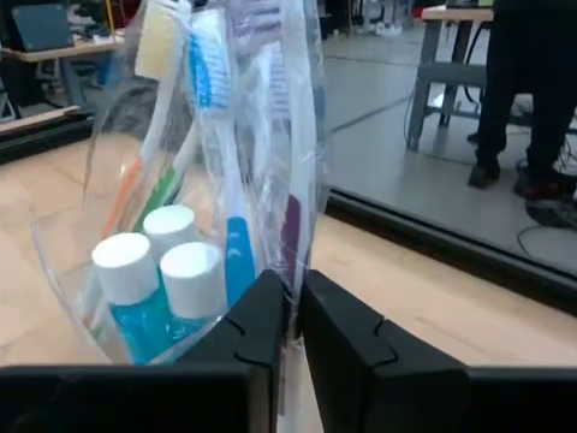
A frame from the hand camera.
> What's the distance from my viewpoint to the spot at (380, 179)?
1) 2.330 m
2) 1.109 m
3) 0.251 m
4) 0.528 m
1)
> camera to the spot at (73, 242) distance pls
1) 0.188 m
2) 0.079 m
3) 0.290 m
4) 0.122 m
3)
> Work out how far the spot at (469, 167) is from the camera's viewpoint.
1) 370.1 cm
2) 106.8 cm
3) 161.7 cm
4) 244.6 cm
4)
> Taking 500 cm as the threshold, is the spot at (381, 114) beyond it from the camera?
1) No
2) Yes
1)
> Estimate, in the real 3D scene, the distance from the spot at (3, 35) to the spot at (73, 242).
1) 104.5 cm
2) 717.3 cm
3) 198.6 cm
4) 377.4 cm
3)
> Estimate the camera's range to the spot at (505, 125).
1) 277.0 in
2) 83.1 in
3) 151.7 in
2)
